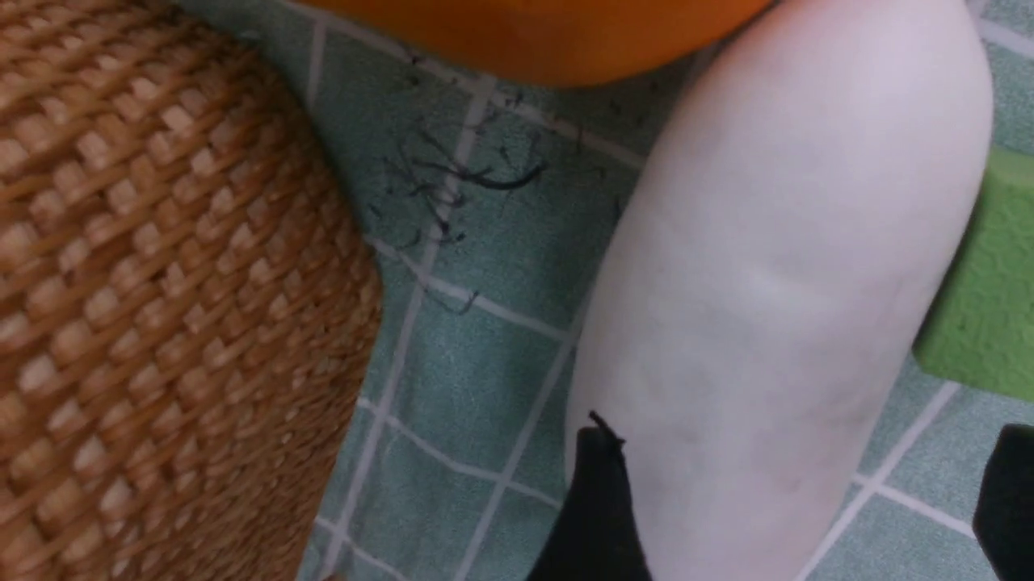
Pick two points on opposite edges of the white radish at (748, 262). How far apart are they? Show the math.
Physical size ≈ 5.2 cm
Endpoints: (627, 207), (913, 337)
Size in the image = √((913 − 627)² + (337 − 207)²) = 314 px
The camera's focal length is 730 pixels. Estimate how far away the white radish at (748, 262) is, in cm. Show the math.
Depth = focal length × physical size ÷ size in the image = 730 × 5.2 ÷ 314 = 12.1 cm
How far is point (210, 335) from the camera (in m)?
0.133
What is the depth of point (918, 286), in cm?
11.5
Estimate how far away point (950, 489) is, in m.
0.170
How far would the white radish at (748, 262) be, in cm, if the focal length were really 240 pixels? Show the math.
Depth = focal length × physical size ÷ size in the image = 240 × 5.2 ÷ 314 = 4.0 cm
